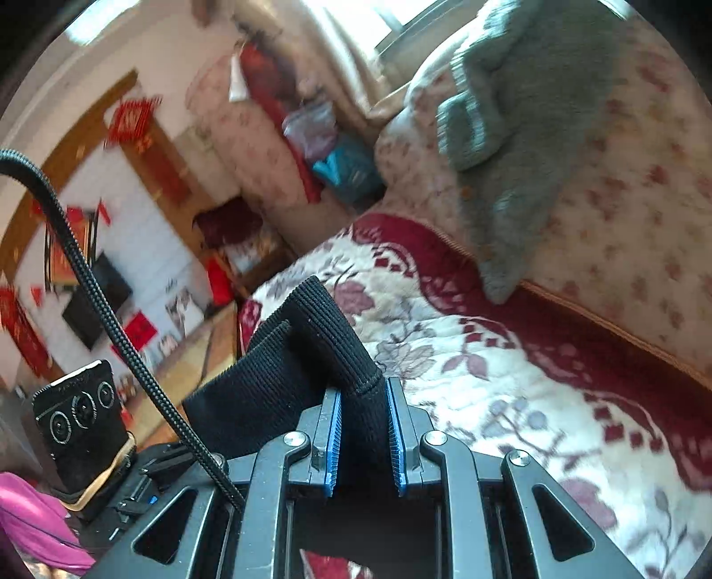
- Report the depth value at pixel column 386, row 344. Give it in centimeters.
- About 50.6 cm
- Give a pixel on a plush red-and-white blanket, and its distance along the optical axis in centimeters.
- column 511, row 379, 30.5 cm
